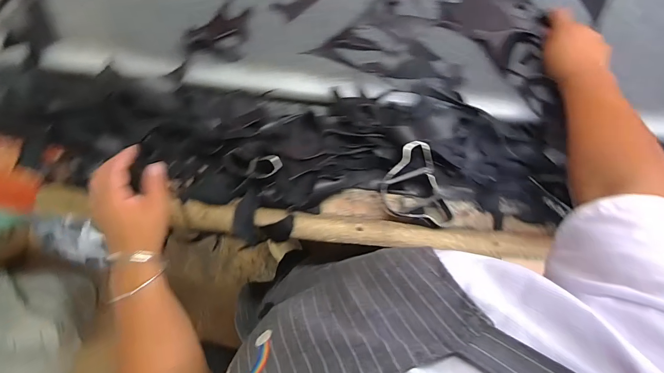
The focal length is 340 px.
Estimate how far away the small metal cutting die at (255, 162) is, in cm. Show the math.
Edges: (246, 171), (282, 165)
Physical span ≈ 5.6 cm
Span in pixels = sqrt((282 - 246)^2 + (171 - 165)^2) = 36 px
Distance from the camera = focal length * physical span / span in pixels = 340 * 5.6 / 36 = 52.9 cm
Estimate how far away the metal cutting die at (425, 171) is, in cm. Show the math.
Edges: (410, 141), (439, 227)
Physical span ≈ 14.0 cm
Span in pixels = sqrt((439 - 410)^2 + (227 - 141)^2) = 91 px
Distance from the camera = focal length * physical span / span in pixels = 340 * 14.0 / 91 = 52.3 cm
